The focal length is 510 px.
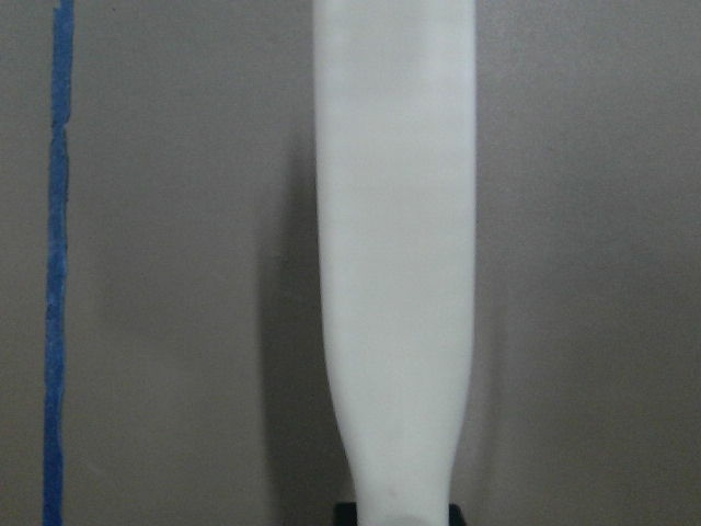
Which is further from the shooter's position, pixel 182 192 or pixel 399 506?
pixel 182 192

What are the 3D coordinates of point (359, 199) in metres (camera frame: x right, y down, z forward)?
(0.002, -0.013, 0.111)

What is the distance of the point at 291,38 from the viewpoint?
0.240 meters

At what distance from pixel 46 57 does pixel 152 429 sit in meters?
0.185

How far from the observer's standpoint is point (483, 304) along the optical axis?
0.240 m

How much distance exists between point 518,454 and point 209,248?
176 millimetres

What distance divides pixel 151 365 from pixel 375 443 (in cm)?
16.4

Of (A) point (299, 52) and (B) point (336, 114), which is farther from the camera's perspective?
(A) point (299, 52)

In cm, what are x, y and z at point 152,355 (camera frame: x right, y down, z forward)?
(-9.5, 4.5, 24.2)

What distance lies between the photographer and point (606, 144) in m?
0.238

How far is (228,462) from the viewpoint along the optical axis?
24.1 centimetres

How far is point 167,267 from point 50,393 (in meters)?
0.083

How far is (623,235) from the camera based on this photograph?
0.239m

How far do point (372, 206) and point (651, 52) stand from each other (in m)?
0.206

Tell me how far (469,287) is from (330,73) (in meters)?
0.058

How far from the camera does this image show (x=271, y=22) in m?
0.240

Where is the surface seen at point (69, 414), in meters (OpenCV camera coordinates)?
(-0.135, 0.074, 0.243)

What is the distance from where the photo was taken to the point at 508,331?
0.240 meters

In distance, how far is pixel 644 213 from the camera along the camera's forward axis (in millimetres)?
238

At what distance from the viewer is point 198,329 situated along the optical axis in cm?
24.2

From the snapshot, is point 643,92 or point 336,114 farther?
point 643,92
